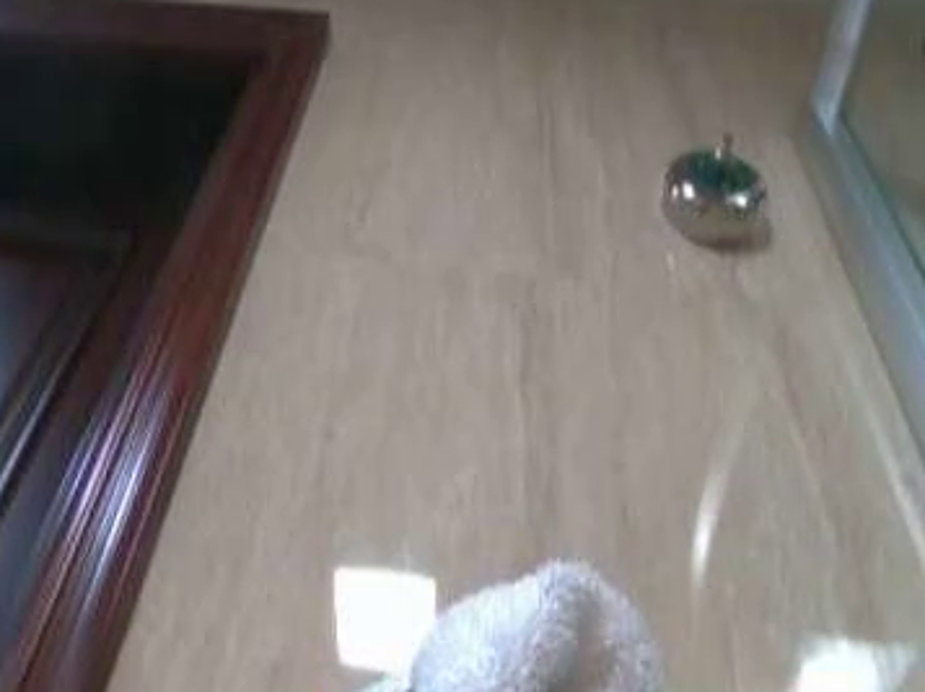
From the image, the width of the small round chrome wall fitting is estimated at 3.5 in.
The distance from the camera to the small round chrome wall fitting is 28.5 in.
